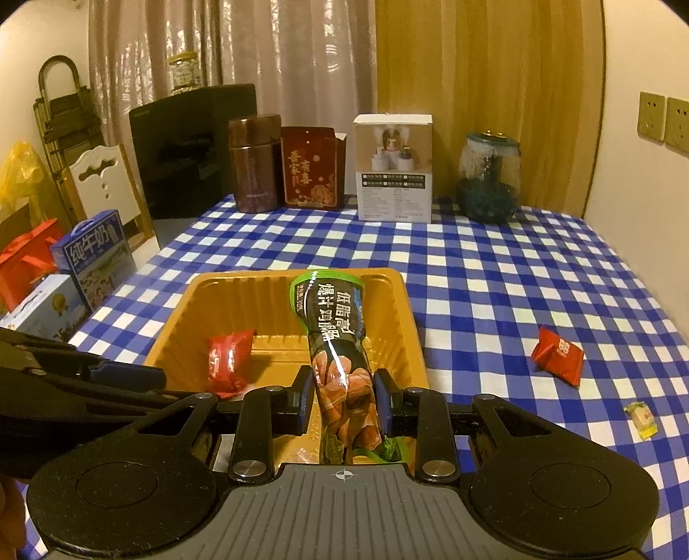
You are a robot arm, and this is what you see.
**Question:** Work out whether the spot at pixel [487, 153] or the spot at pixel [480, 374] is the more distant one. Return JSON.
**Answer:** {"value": "spot at pixel [487, 153]"}

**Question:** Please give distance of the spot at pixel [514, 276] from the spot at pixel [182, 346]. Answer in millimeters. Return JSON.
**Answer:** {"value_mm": 423}

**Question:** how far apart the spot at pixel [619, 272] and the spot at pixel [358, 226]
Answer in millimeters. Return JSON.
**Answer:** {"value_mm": 489}

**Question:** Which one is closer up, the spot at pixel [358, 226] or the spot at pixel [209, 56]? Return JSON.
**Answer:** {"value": "spot at pixel [358, 226]"}

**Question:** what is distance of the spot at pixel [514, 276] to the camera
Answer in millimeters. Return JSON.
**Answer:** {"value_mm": 413}

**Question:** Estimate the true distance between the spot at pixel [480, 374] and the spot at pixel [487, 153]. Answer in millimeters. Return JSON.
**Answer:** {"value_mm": 400}

